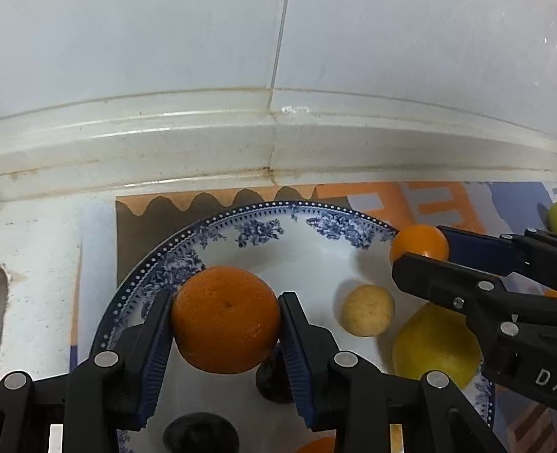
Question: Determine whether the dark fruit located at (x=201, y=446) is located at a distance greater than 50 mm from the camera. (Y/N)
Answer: Y

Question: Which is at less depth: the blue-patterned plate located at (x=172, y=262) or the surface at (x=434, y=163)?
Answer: The blue-patterned plate located at (x=172, y=262)

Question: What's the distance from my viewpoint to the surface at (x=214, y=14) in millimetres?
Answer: 145 mm

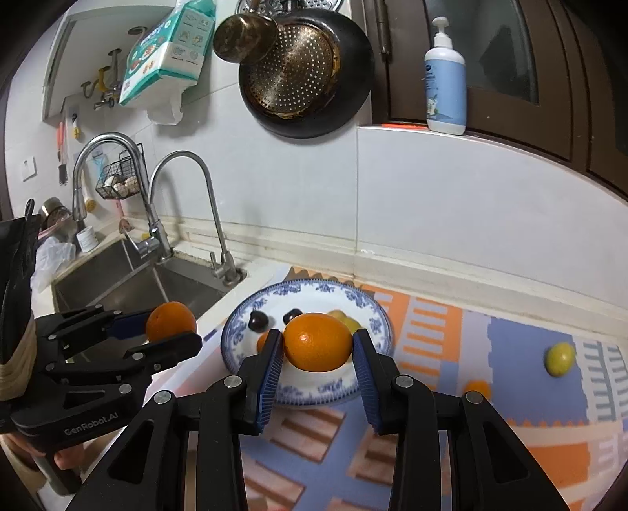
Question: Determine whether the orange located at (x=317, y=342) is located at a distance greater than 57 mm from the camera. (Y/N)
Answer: Y

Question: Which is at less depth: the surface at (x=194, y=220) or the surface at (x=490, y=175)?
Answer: The surface at (x=490, y=175)

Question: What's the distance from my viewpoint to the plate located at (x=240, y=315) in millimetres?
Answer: 326 mm

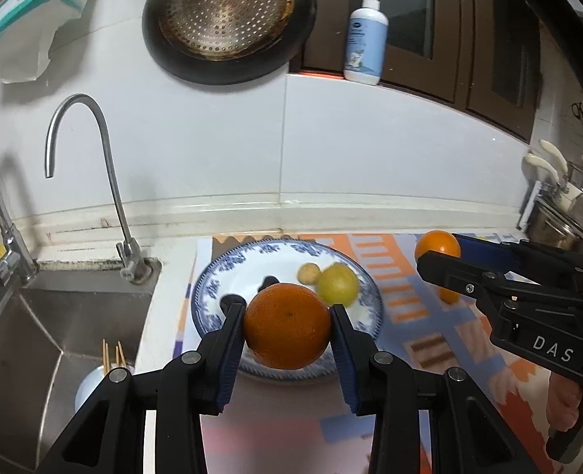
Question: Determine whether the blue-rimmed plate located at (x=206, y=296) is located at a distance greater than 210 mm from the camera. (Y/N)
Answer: Y

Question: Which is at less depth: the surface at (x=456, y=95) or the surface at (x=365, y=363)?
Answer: The surface at (x=365, y=363)

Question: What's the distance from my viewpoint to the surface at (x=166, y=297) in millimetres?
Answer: 277 mm

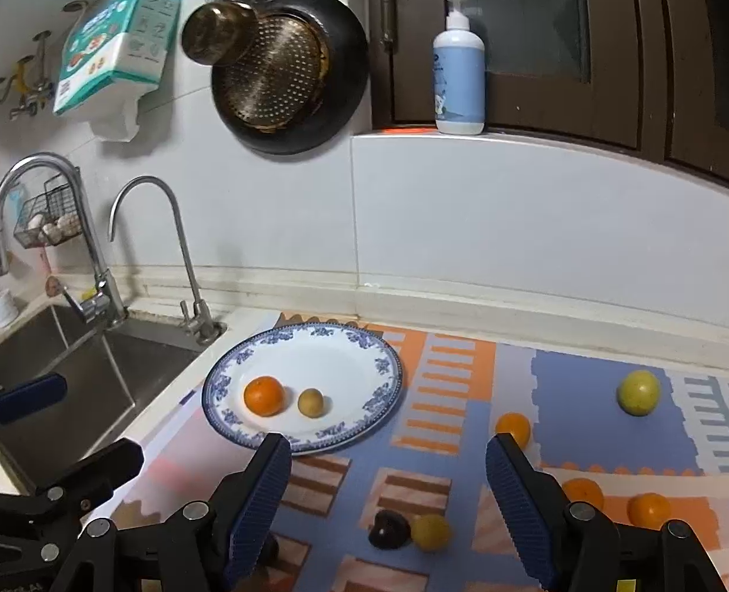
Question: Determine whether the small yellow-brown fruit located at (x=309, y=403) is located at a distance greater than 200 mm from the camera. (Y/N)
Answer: Y

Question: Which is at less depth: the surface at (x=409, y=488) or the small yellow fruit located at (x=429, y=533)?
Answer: The small yellow fruit located at (x=429, y=533)

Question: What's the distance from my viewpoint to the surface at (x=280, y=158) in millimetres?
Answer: 453 mm

